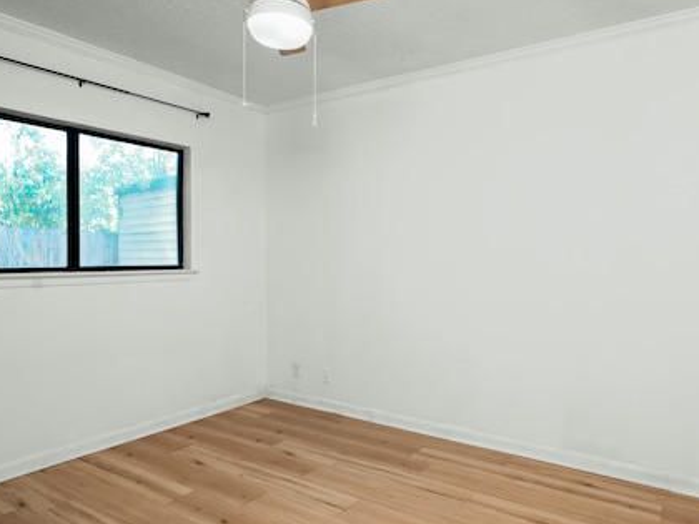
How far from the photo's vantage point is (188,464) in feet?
9.94

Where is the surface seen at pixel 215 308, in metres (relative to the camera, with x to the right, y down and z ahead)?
(-1.09, 0.39, 4.07)

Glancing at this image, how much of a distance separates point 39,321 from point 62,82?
1.47 metres

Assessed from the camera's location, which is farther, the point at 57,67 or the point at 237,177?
the point at 237,177

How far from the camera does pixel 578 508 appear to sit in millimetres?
2378

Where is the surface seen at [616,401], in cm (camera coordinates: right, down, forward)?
(155, 81, 273)

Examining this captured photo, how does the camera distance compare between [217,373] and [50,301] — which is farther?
[217,373]

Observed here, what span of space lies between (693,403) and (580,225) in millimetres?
1134

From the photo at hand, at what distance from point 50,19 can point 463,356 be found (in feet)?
10.6

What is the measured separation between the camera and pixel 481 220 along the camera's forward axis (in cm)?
324

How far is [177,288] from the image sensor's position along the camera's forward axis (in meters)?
3.79

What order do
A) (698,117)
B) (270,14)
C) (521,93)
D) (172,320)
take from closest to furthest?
(270,14) < (698,117) < (521,93) < (172,320)

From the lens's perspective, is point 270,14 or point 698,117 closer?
point 270,14

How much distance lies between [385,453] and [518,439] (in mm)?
866

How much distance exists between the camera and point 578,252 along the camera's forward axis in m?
2.85

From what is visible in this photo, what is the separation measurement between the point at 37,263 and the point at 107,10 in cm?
155

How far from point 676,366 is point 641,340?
213mm

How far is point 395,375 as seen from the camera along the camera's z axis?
366 cm

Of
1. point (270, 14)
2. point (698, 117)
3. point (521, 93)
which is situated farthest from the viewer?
point (521, 93)

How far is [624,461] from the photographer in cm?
269

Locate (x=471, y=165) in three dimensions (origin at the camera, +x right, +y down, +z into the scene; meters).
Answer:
(0.84, -0.65, 3.28)

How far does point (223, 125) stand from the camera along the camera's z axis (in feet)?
13.6

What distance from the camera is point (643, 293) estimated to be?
104 inches
